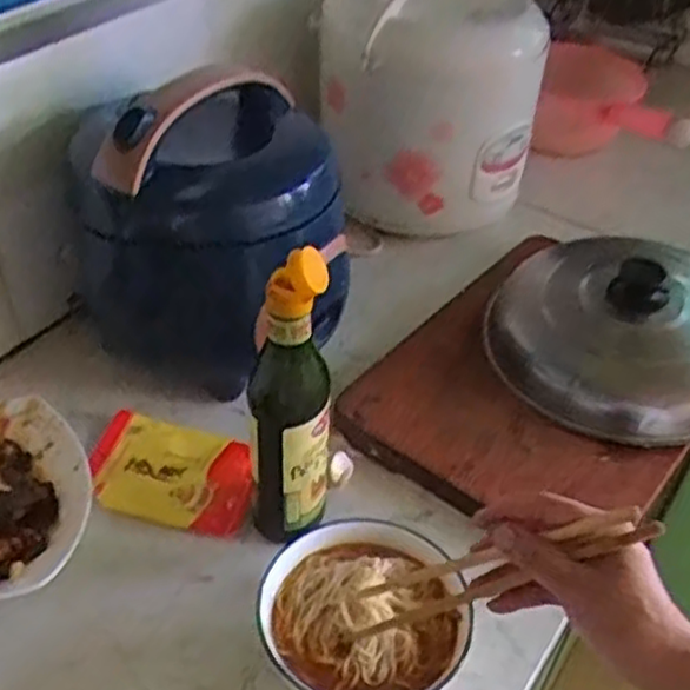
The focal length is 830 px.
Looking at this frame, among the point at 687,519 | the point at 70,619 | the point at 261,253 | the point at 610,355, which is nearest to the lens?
the point at 70,619

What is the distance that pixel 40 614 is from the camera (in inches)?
24.63

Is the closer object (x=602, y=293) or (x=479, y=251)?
(x=602, y=293)

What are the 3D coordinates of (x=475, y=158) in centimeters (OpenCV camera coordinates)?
(14.7, -21.0, 95.0)

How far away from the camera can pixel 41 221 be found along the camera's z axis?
80.1 centimetres

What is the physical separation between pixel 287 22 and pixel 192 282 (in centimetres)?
55.7

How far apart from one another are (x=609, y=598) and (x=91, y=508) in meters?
0.424

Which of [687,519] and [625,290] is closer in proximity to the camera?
[625,290]

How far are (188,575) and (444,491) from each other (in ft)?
0.747

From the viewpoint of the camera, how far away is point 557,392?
0.776 meters

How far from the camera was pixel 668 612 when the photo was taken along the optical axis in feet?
1.387

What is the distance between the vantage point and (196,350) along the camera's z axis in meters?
0.762

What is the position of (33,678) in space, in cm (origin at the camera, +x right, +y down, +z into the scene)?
(-22.4, 24.0, 58.7)

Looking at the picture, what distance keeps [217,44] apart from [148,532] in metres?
0.717

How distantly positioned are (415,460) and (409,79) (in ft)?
1.365

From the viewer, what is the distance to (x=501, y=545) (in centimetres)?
46.7

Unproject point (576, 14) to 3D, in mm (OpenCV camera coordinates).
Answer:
(450, -641, 1654)

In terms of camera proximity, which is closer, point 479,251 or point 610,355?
point 610,355

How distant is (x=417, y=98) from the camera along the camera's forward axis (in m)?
0.901

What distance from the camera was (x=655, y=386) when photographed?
75.2 centimetres

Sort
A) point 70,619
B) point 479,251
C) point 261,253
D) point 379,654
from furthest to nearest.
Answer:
1. point 479,251
2. point 261,253
3. point 70,619
4. point 379,654

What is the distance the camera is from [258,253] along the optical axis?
695 mm

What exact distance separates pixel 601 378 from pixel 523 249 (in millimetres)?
246
